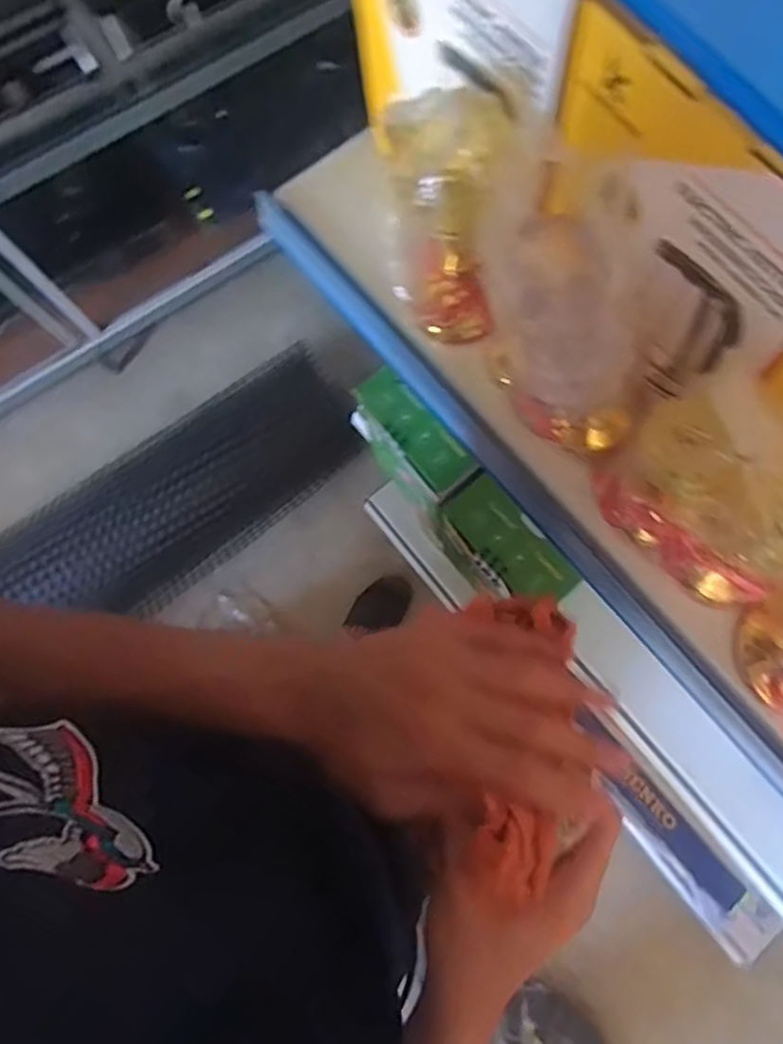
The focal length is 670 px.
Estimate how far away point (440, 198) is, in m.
0.436
